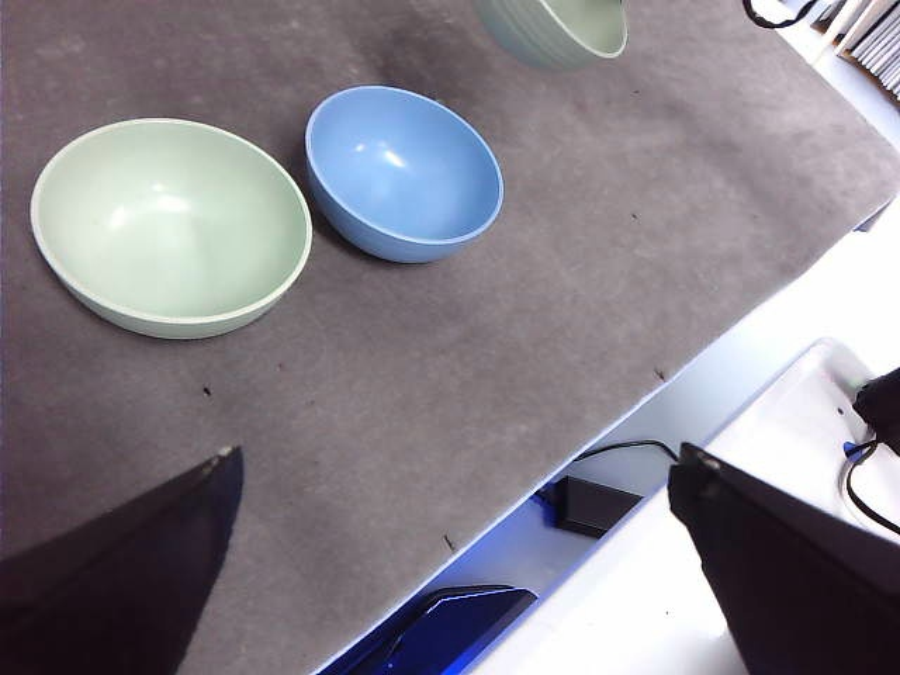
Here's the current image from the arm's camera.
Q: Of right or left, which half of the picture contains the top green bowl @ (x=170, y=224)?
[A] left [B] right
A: A
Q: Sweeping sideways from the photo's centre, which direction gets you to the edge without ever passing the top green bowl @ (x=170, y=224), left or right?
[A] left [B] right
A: B
